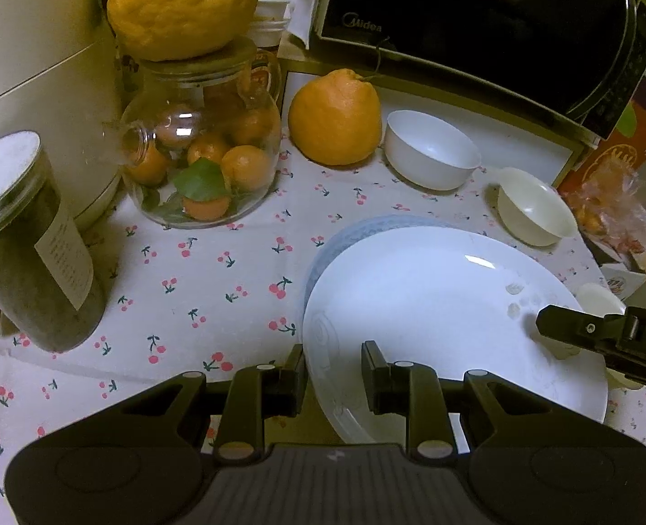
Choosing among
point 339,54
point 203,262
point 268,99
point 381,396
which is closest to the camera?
point 381,396

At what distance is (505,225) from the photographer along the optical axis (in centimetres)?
34.0

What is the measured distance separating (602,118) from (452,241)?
1.284 ft

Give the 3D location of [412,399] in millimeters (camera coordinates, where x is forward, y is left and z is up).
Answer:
(77, -22, -34)

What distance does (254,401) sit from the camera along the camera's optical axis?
0.251 feet

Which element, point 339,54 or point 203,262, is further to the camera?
point 339,54

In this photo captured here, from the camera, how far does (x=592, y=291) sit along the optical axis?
0.244m

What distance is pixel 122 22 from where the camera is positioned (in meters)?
0.127

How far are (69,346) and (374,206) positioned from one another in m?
0.274

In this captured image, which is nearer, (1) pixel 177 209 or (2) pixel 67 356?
(2) pixel 67 356

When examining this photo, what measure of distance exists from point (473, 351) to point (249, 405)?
14.0 cm

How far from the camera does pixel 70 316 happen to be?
0.516 ft

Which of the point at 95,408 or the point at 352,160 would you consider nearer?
the point at 95,408

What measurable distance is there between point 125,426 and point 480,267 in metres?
0.201

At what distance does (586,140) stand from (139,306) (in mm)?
653

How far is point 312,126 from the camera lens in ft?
0.981

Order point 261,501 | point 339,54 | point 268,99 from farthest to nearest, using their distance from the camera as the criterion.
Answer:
point 339,54, point 268,99, point 261,501

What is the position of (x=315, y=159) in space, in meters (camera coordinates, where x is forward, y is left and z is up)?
(0.324, 0.008, 0.103)

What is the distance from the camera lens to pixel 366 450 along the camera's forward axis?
2.32 inches

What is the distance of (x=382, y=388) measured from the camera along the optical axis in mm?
96

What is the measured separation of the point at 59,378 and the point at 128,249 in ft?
0.360

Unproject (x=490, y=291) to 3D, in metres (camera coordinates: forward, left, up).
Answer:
(0.190, -0.103, -0.018)

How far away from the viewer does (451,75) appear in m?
0.344
